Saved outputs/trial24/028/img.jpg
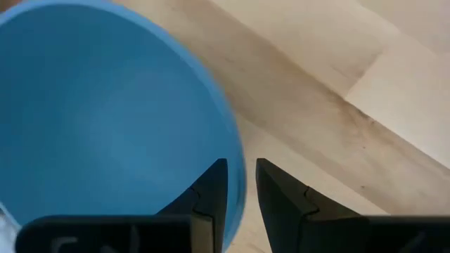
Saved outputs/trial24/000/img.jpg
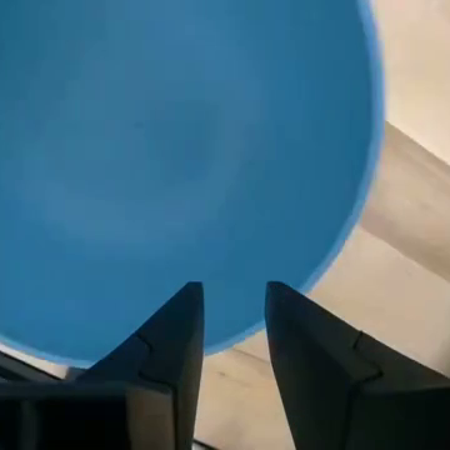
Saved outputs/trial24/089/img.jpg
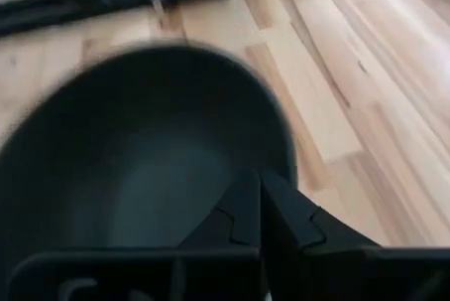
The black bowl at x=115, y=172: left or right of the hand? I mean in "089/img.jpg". left
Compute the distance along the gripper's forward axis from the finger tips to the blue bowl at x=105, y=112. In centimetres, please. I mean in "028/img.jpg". 5.6
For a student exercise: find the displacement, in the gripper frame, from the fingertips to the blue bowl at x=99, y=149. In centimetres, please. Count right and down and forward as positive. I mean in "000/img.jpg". [-5.5, -2.6, 7.7]
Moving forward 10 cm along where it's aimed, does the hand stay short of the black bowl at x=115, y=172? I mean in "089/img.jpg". no
